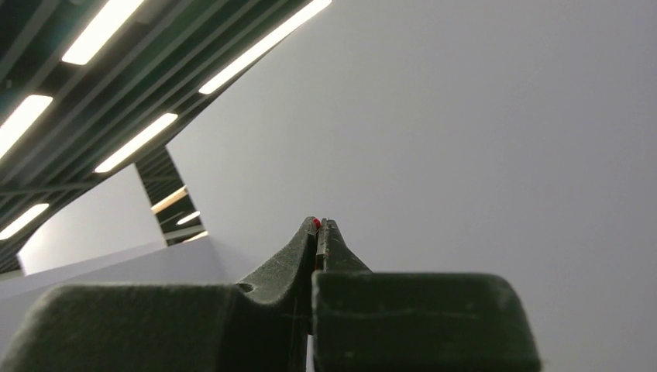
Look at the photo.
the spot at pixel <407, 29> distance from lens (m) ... 0.596
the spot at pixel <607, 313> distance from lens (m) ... 0.519
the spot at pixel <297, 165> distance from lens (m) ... 0.765
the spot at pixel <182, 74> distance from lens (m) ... 2.246
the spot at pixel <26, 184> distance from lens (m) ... 2.922
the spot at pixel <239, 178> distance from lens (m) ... 0.865
